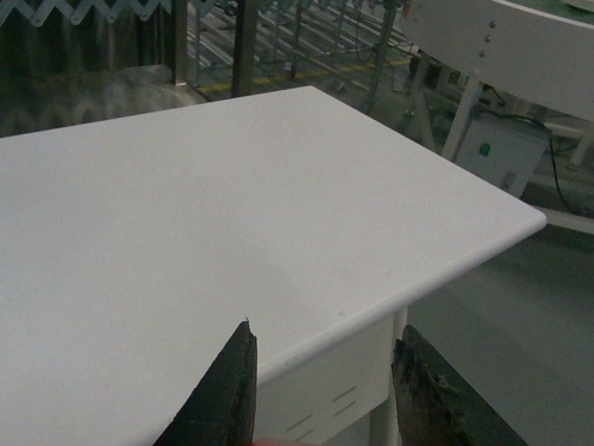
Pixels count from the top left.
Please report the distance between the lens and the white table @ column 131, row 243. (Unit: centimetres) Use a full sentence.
The white table @ column 131, row 243 lies at roughly 49 centimetres from the camera.

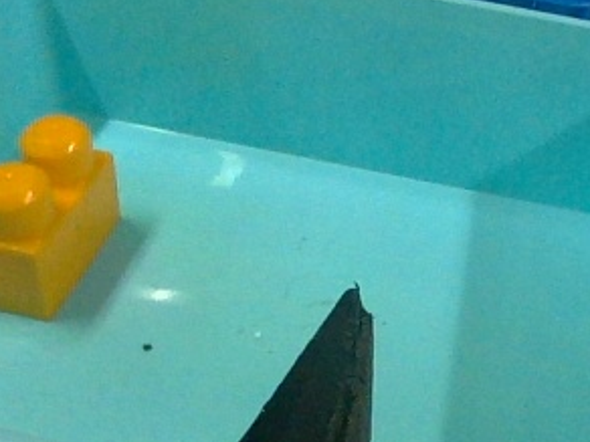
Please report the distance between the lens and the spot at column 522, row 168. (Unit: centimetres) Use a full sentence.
The spot at column 522, row 168 lies at roughly 37 centimetres from the camera.

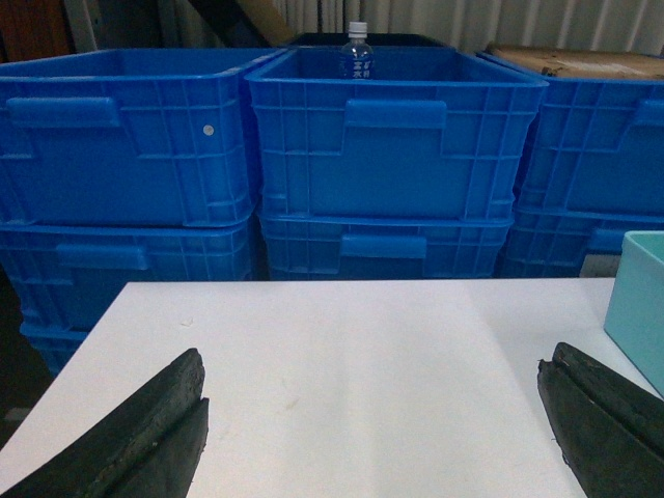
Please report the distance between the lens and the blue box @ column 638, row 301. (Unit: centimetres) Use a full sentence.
The blue box @ column 638, row 301 lies at roughly 36 centimetres from the camera.

